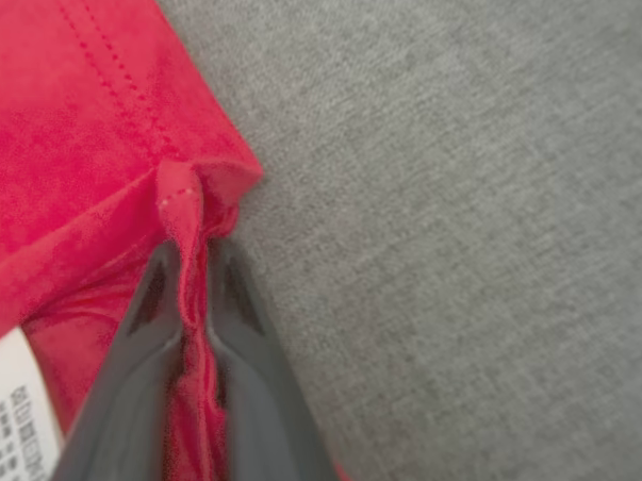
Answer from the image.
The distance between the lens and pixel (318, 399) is 8.8 cm.
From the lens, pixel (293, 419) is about 6.7 cm away.
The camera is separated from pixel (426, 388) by 8.8 cm.
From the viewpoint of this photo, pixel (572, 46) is 10.1 cm away.
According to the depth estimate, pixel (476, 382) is 8.8 cm from the camera.
